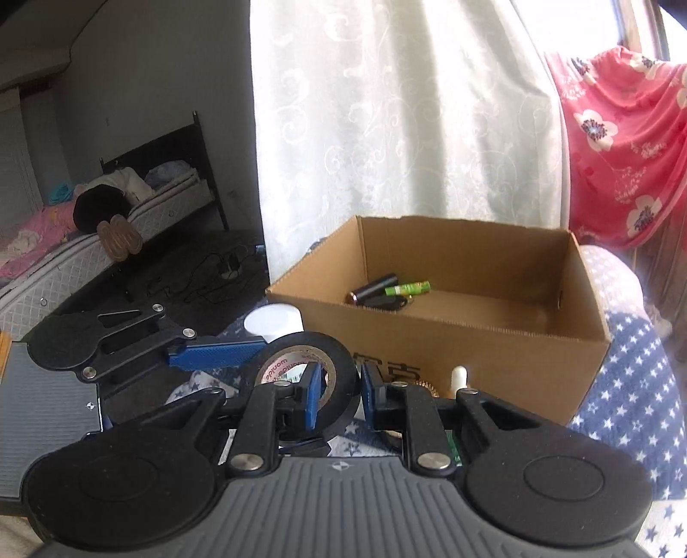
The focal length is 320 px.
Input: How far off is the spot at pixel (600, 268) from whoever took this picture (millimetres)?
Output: The spot at pixel (600, 268) sits about 428 mm away.
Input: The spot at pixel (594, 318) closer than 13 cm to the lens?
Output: no
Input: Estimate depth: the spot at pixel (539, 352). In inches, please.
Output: Estimated at 8 in.
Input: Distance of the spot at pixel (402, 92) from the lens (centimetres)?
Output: Estimated at 82 cm.
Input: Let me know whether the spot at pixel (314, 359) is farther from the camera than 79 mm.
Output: yes
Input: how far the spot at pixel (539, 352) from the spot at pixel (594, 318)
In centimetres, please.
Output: Looks like 6 cm.
